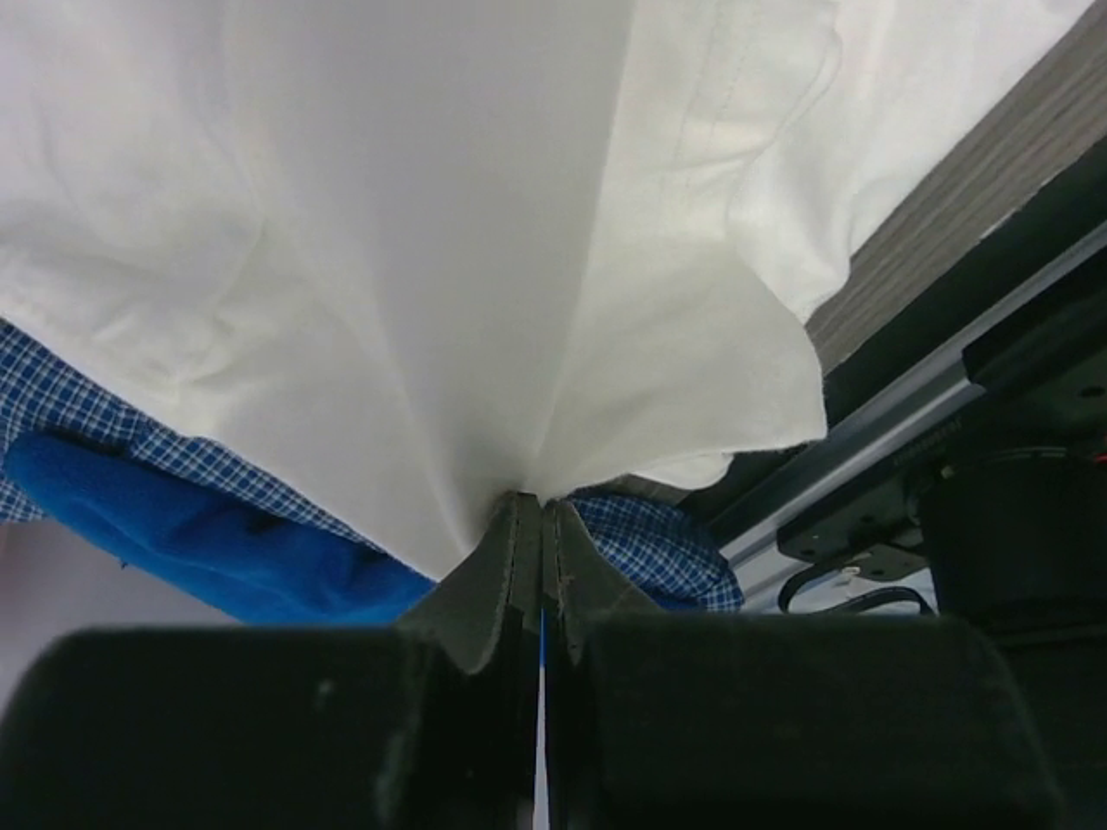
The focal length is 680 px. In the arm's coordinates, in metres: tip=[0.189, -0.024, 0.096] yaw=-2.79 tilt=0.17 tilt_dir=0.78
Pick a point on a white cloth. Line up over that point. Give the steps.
White cloth: pixel (313, 173)
Where the gripper would land: (569, 335)
Error right in the image ≈ -0.067 m
Error up in the image ≈ 0.032 m
Image right, in the arm's axes = (cos(yaw), sin(yaw)) = (cos(-2.79), sin(-2.79)) = (-0.939, -0.344)
Image up, in the arm's axes = (-sin(yaw), cos(yaw)) = (0.344, -0.939)
Move = error right * image right + error up * image up = -0.067 * (-0.939, -0.344) + 0.032 * (0.344, -0.939) = (0.074, -0.007) m
Goal = tip + move = (0.189, -0.024) + (0.074, -0.007) = (0.263, -0.031) m
Distance to move = sqrt(0.074^2 + (-0.007)^2) = 0.074 m
Lined up before the move (within 0.02 m)? 0.074 >= 0.02, so no
